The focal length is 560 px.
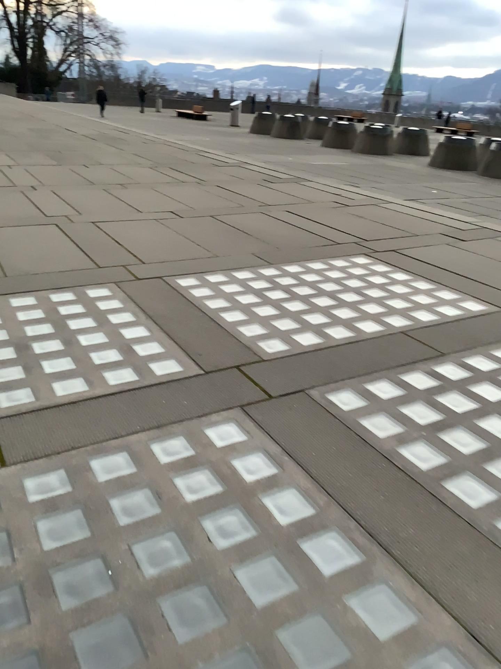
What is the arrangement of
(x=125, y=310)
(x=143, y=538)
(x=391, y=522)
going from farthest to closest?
(x=125, y=310)
(x=391, y=522)
(x=143, y=538)

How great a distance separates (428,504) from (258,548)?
740 millimetres

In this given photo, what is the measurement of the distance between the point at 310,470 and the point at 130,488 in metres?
0.76

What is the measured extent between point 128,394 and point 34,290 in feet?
5.72

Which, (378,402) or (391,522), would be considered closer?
(391,522)

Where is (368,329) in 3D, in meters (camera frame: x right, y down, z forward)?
(0.83, 0.01, 3.89)

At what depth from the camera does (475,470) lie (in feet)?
8.07

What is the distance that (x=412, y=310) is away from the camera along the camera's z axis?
4242 mm

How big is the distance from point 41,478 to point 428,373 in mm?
2226

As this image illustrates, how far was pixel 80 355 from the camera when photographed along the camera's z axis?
10.8 ft

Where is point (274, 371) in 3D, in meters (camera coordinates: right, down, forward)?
(0.14, 0.25, 3.24)

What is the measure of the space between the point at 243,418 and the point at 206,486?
0.54 meters

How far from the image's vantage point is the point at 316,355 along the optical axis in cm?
346

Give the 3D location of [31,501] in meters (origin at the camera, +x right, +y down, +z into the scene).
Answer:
(-0.83, 0.67, 2.13)

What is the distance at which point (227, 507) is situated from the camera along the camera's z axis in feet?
7.10

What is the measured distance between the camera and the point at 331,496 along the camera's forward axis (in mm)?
2246

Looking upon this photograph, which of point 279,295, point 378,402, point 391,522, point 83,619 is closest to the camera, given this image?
point 83,619

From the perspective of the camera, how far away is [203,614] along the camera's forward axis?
1.72 meters

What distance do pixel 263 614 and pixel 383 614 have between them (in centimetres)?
38

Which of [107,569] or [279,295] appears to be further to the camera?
[279,295]

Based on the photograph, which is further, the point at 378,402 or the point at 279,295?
the point at 279,295

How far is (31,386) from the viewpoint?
2879 millimetres

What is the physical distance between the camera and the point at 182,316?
392 centimetres
